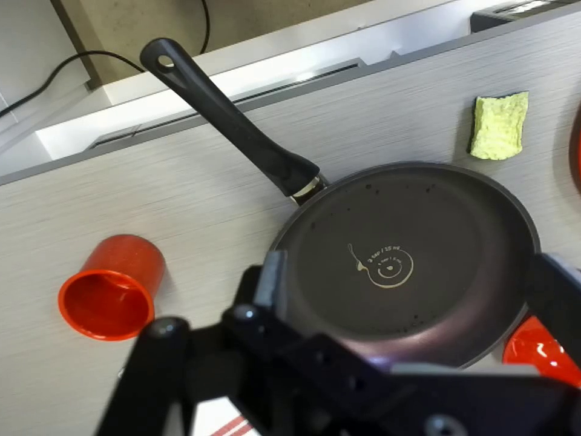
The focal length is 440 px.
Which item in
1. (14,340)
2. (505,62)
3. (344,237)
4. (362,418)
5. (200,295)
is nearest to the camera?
(362,418)

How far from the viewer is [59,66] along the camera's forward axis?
3.822ft

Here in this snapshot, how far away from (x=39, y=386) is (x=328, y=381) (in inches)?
26.95

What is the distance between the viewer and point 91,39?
53.70 inches

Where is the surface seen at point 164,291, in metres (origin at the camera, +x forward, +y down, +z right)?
(0.551, 0.089, -0.152)

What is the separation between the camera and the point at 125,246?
49.4 cm

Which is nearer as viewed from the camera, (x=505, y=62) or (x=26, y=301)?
(x=505, y=62)

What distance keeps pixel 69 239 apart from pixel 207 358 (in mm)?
471

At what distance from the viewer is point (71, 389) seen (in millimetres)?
640

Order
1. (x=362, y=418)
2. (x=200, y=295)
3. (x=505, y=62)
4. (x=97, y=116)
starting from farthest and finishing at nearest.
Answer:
1. (x=97, y=116)
2. (x=200, y=295)
3. (x=505, y=62)
4. (x=362, y=418)

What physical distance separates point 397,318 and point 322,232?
0.164m

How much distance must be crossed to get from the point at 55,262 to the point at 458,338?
0.507 meters

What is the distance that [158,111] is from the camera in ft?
3.064

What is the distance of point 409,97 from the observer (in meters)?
0.438

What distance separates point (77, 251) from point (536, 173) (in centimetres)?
52.9

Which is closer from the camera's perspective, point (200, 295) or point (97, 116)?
point (200, 295)

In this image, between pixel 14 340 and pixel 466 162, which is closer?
pixel 466 162

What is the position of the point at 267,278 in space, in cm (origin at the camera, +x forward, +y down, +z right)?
(13.6, 1.9, -0.7)

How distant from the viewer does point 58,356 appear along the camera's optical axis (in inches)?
24.03

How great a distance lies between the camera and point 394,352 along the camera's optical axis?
0.592 meters

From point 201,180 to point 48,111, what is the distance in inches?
30.70

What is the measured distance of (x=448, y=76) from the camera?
427mm

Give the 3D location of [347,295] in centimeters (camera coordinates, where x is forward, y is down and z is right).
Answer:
(55.2, 9.7, 7.2)
